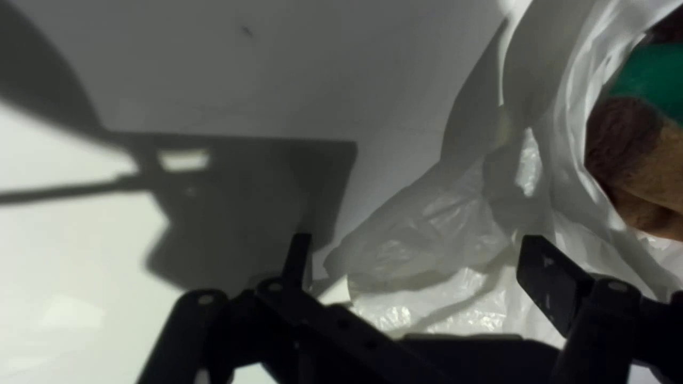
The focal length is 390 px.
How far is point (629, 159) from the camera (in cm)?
12.7
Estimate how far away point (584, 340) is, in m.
0.086
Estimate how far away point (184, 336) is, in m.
0.093
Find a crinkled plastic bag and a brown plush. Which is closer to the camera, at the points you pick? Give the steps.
Crinkled plastic bag: at (428, 256), depth ≈ 18.5 cm
Brown plush: at (634, 137), depth ≈ 12.7 cm
Comparison: 12.7 < 18.5
Answer: brown plush
